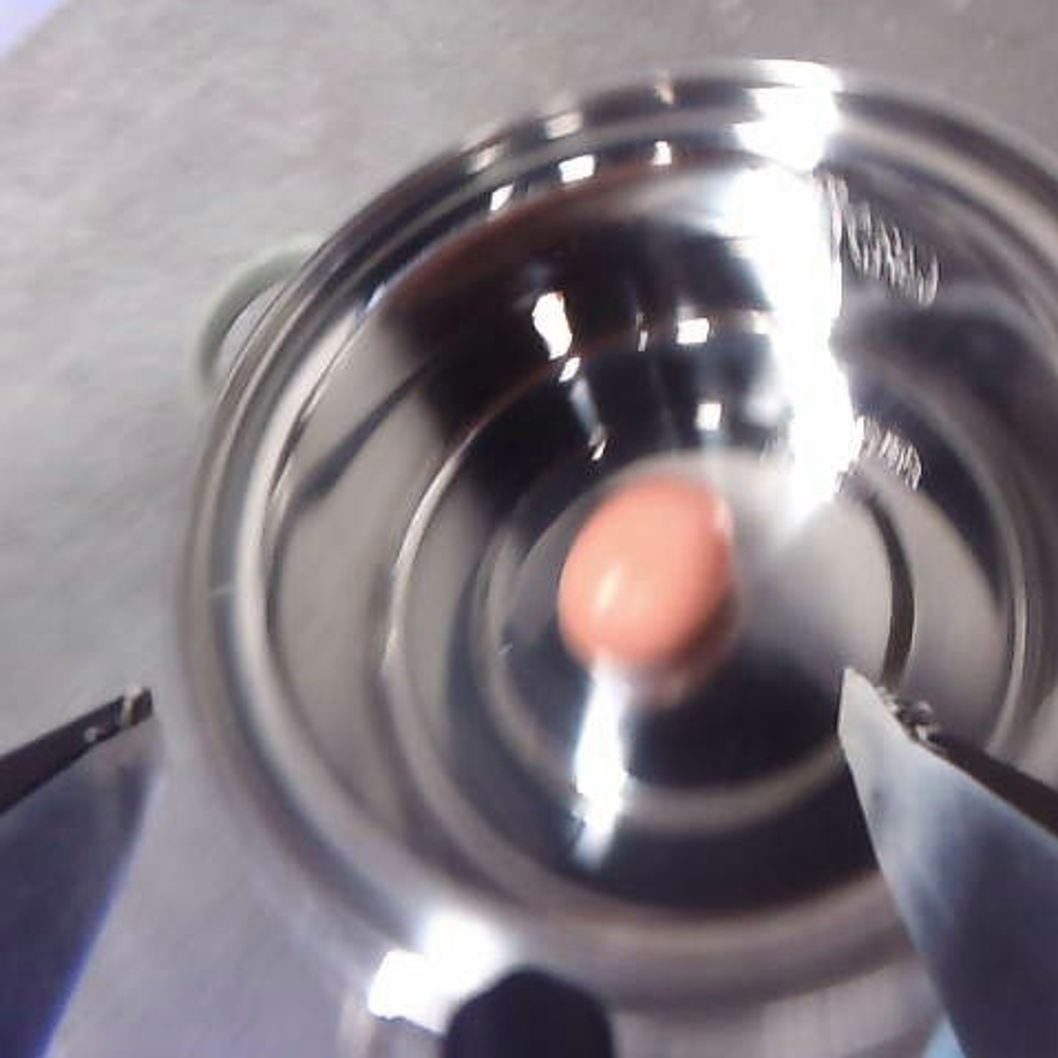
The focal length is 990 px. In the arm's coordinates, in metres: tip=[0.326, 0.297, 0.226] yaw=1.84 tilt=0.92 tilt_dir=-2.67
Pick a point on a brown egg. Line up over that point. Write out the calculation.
Brown egg: pixel (650, 570)
Going straight down, the gripper lands at: (673, 933)
Error right in the picture: about 0.009 m (measured parallel to the ground, though from here the point appears left of the landing spot)
Error up in the picture: about 0.078 m
Picture right, in the arm's axes = (cos(yaw), sin(yaw)) = (cos(1.84), sin(1.84)) = (-0.266, 0.964)
Picture up, in the arm's axes = (-sin(yaw), cos(yaw)) = (-0.964, -0.266)
Move = error right * picture right + error up * picture up = 0.009 * (-0.266, 0.964) + 0.078 * (-0.964, -0.266) = (-0.078, -0.012) m
New position = tip + move = (0.326, 0.297) + (-0.078, -0.012) = (0.248, 0.285) m
Distance to move = sqrt((-0.078)^2 + (-0.012)^2) = 0.079 m
Already lined up (within 0.02 m)? 0.079 >= 0.02, so no
